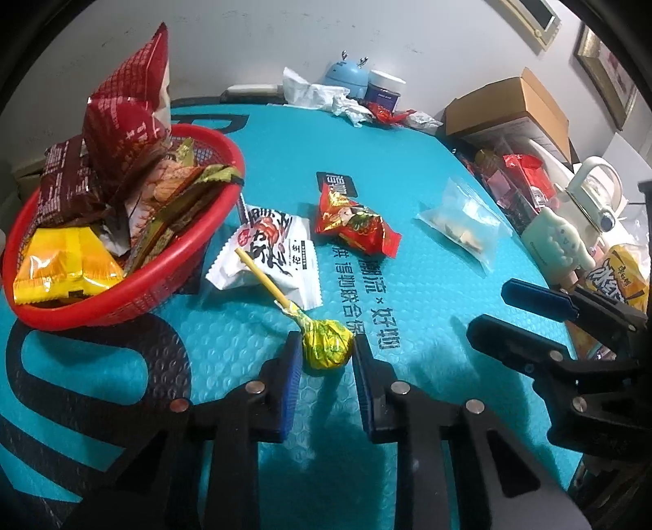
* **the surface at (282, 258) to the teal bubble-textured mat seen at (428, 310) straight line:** 109 mm.
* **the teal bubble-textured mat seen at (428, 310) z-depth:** 169 mm.
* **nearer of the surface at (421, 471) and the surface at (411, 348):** The surface at (421, 471).
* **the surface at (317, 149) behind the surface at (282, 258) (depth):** 127 mm.
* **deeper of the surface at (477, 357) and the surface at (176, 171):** The surface at (477, 357).
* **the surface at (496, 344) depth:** 93 mm.
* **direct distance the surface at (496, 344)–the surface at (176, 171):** 177 mm.
